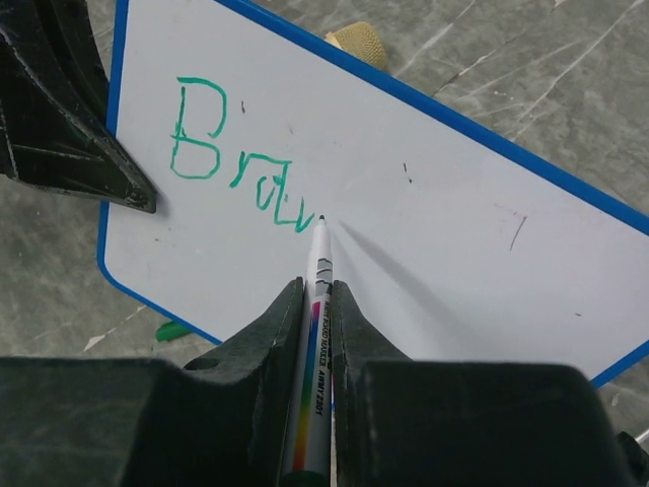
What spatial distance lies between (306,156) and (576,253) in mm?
128

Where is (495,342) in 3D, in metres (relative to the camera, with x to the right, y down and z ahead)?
(0.086, 0.053, 0.208)

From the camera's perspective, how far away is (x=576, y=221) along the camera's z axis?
0.17m

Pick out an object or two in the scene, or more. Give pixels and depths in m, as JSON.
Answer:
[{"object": "marker", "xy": [314, 344], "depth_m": 0.111}]

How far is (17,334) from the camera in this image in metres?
0.38

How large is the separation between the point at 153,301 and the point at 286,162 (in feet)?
0.50

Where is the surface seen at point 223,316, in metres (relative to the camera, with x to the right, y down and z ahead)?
(-0.072, 0.049, 0.261)

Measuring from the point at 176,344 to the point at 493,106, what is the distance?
12.94 inches

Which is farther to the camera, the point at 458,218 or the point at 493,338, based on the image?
the point at 493,338

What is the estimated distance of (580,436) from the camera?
31mm

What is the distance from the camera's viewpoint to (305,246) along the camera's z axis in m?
0.21

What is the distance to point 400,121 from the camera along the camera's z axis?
16.5 centimetres

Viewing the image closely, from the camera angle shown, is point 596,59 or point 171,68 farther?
point 596,59

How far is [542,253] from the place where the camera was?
6.97 inches

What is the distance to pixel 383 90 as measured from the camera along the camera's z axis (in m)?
0.16

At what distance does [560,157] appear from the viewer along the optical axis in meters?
0.30

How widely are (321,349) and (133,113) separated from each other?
0.16m

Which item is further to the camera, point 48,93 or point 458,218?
point 48,93
